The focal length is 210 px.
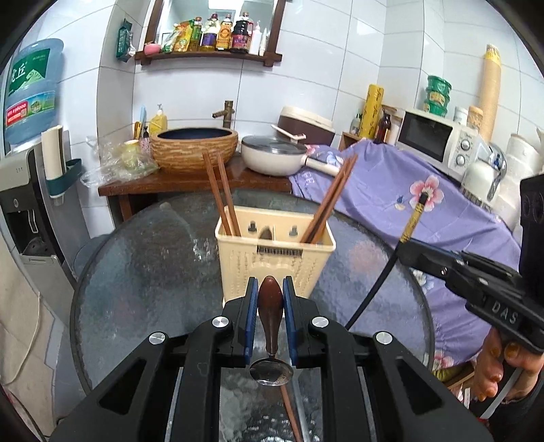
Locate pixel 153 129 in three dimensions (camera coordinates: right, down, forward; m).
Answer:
(-0.604, -0.511, 0.858)

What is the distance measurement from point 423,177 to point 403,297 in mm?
604

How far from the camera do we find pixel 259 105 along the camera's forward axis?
1.017 meters

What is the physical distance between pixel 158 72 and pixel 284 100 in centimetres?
73.1

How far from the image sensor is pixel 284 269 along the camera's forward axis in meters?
0.257

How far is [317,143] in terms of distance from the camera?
977 millimetres

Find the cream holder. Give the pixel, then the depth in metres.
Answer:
(275,258), 0.246 metres

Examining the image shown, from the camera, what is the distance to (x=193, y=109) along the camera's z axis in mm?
934

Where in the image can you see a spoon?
(270, 339)

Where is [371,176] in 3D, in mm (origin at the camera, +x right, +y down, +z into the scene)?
(470, -244, 877)

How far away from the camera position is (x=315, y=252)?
0.242 meters

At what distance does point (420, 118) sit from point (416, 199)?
447 millimetres

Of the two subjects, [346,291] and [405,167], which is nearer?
[346,291]

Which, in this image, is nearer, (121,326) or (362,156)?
(121,326)

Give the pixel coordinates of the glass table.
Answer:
(136, 272)

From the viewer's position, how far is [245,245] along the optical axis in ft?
0.768

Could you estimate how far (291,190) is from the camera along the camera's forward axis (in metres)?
0.832

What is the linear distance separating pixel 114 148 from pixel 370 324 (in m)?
0.995

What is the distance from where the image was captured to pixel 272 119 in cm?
108.3

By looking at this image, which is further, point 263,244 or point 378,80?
point 378,80
